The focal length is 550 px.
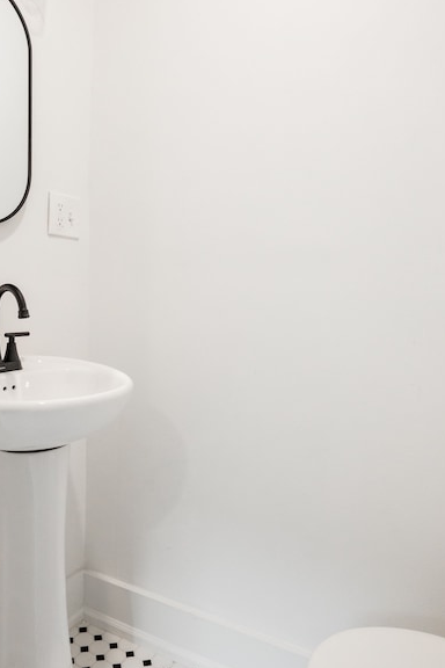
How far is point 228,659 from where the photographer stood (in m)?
1.52

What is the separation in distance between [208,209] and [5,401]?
0.79 metres

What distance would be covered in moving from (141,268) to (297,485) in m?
0.74

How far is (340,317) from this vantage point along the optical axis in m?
1.36

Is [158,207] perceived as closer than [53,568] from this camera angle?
No

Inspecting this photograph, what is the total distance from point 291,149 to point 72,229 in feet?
2.25

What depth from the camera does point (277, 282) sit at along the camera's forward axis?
1.42m

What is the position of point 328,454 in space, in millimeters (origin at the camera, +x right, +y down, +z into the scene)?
(256, 295, 1392)

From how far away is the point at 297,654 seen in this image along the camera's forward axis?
143 centimetres

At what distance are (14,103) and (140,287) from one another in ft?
1.99

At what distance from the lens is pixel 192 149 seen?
151cm

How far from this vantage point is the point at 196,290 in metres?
1.53

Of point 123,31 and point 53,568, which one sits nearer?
point 53,568

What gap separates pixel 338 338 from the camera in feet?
4.49

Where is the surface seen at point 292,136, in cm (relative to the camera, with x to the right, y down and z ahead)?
(17, -50, 139)

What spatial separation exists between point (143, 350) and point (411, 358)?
2.44 feet

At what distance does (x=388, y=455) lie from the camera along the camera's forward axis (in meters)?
1.33

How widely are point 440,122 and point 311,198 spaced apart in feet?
1.04

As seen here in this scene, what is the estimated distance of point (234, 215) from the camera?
1466mm

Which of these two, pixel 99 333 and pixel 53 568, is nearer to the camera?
pixel 53 568

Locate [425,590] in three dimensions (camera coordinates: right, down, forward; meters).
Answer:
(0.45, 0.57, 1.29)
